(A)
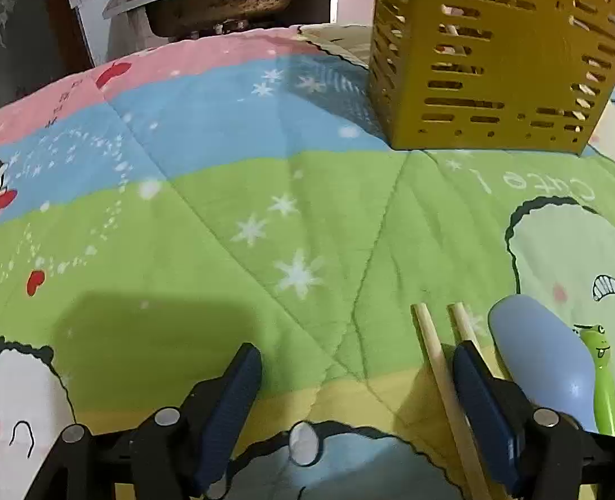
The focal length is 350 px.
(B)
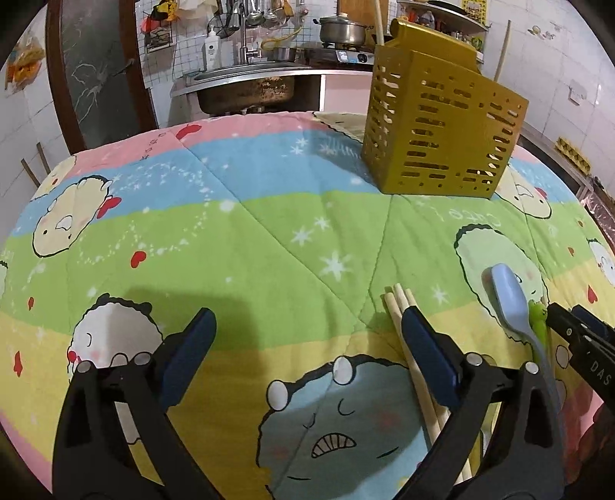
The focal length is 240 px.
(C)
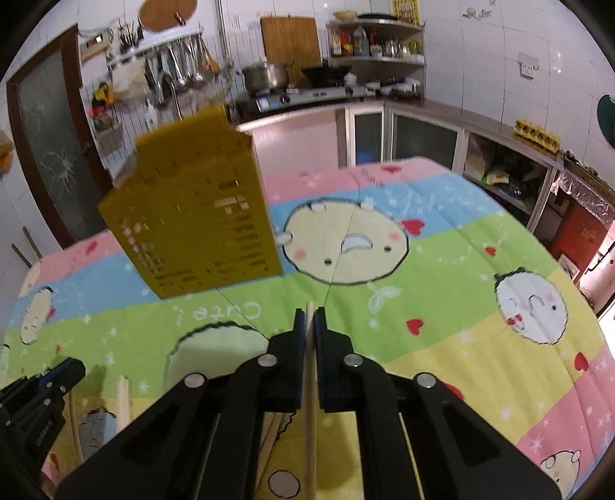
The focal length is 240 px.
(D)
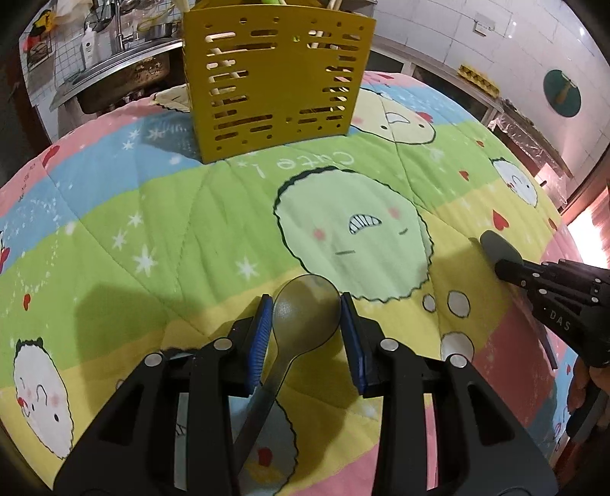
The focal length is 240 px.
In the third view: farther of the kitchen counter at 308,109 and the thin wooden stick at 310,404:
kitchen counter
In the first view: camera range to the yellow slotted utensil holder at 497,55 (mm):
136
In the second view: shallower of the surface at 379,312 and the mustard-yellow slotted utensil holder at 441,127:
surface at 379,312
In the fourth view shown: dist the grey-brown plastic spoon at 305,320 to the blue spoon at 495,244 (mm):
175
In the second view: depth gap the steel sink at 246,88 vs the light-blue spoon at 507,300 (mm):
670
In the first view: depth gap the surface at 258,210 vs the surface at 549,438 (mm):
103
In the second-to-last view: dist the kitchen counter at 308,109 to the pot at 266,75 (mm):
306
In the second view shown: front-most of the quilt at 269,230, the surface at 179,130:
quilt at 269,230
